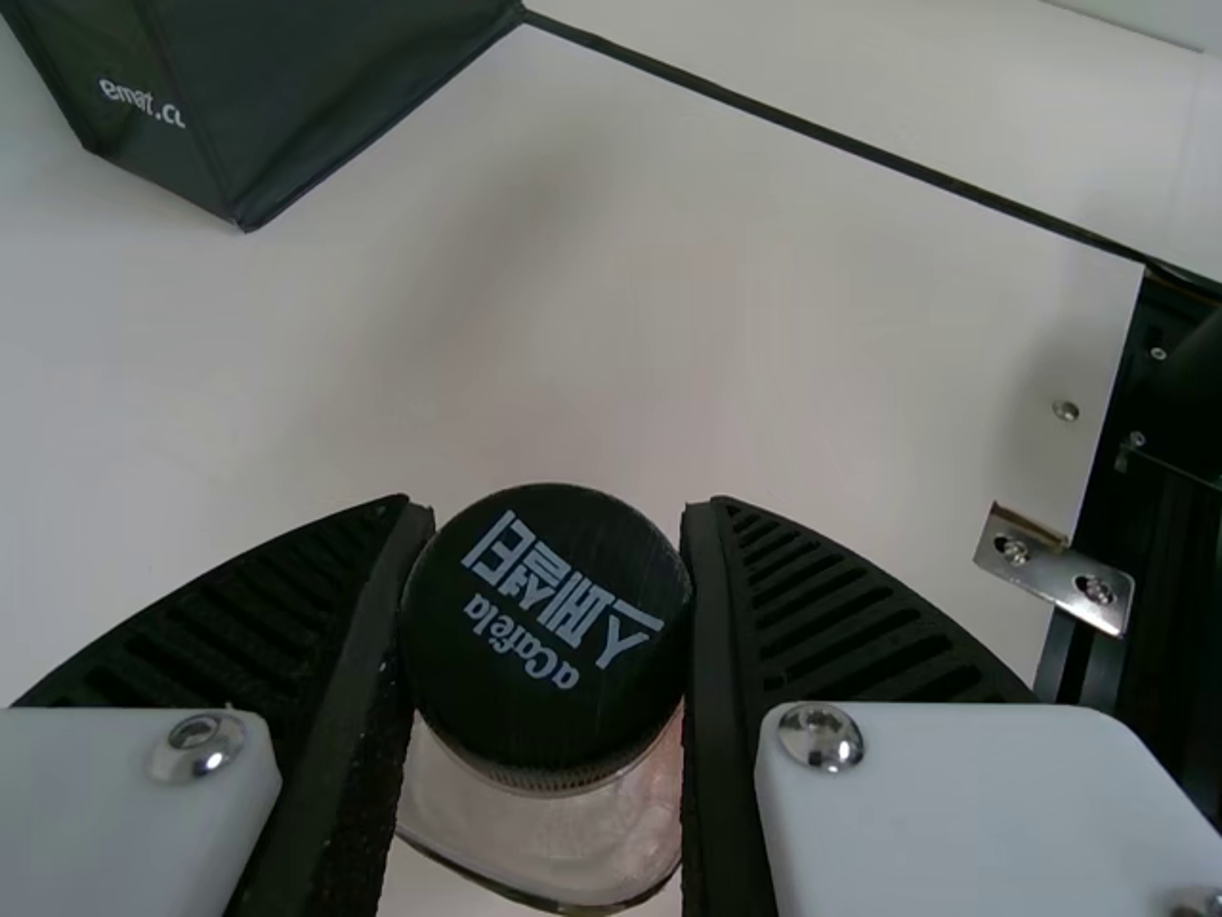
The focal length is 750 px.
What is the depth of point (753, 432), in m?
0.374
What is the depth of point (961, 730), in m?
0.068
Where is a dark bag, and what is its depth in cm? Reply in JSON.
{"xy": [231, 104], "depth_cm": 38.1}
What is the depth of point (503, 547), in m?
0.102
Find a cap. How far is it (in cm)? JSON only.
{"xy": [545, 610], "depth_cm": 9.7}
